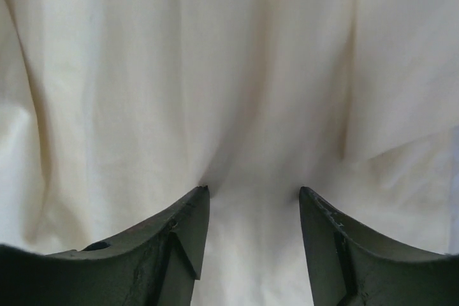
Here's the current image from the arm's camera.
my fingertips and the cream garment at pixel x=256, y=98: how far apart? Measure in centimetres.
roughly 5cm
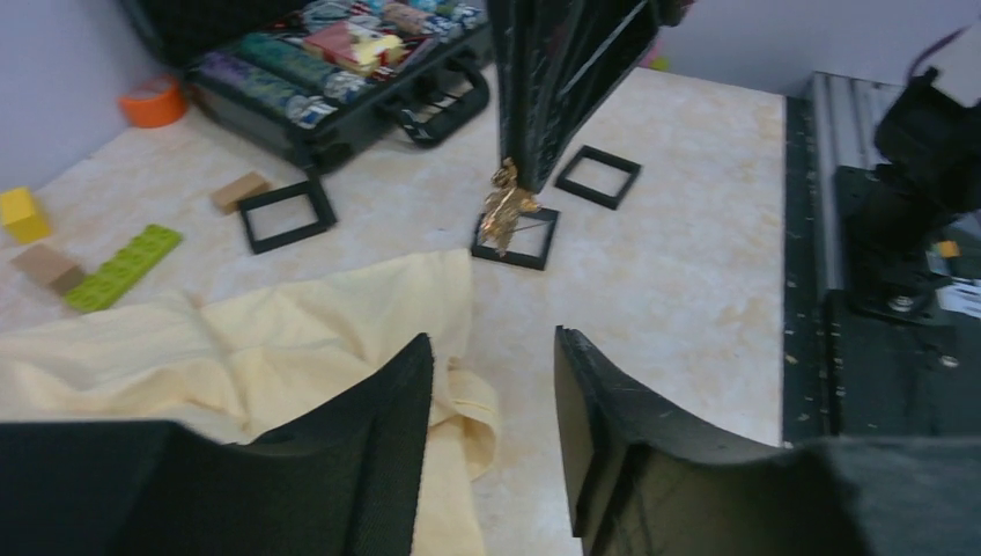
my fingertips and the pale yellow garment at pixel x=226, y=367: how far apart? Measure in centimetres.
roughly 29cm
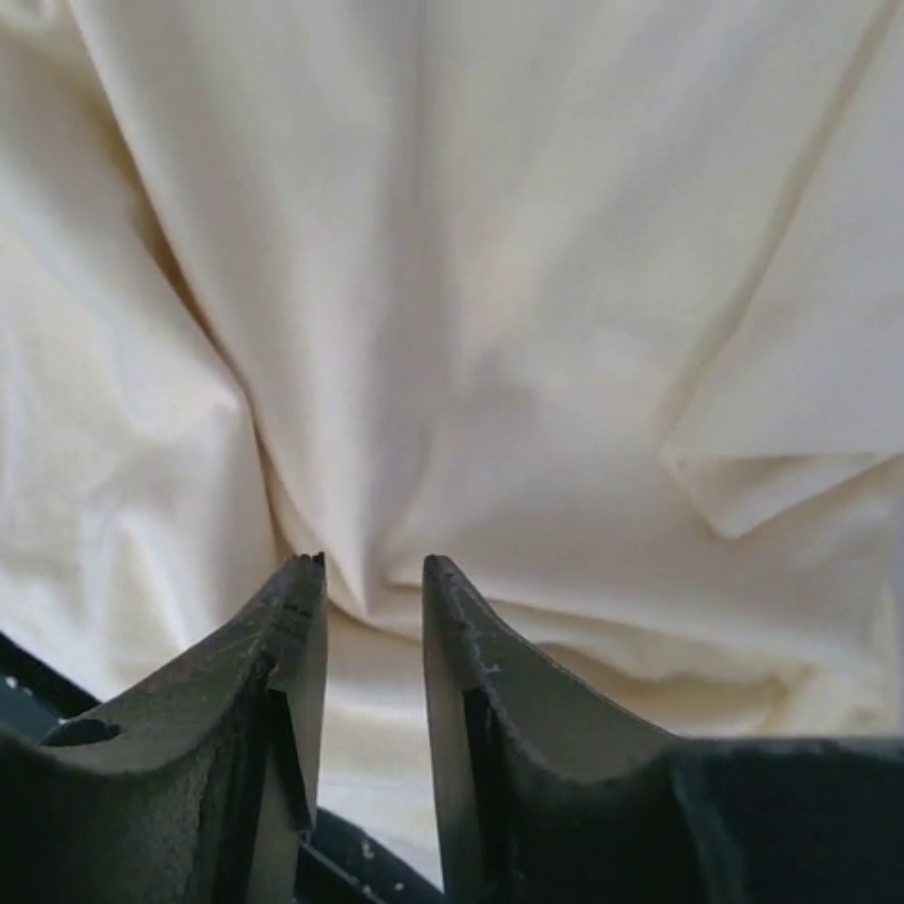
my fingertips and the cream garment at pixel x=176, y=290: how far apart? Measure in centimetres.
roughly 8cm
